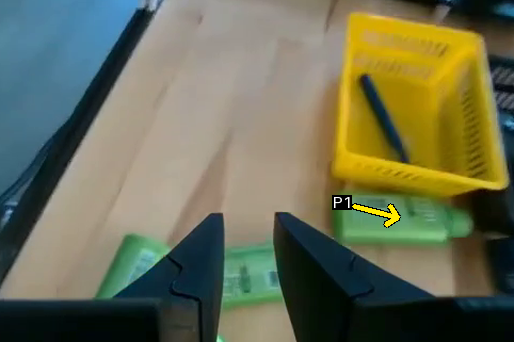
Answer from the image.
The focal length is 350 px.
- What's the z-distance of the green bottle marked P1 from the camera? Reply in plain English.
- The green bottle marked P1 sits 24.9 cm from the camera.
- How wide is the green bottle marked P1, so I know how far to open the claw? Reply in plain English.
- From the image, the width of the green bottle marked P1 is estimated at 3.6 cm.
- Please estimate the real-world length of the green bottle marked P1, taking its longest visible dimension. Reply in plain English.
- The actual length of the green bottle marked P1 is close to 10.0 cm.
